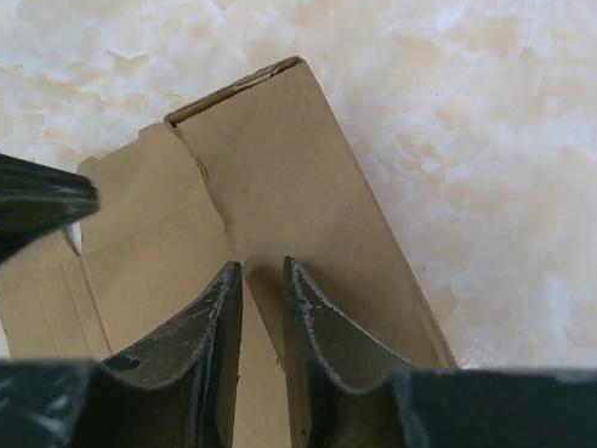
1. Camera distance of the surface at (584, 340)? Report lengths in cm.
22.1 cm.
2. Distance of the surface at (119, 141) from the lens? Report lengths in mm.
260 mm.
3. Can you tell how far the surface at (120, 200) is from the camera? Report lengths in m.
0.254 m.
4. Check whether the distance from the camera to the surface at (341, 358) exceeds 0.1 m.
No.
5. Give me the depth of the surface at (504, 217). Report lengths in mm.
232 mm.
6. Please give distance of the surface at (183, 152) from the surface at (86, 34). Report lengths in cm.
10.0 cm.
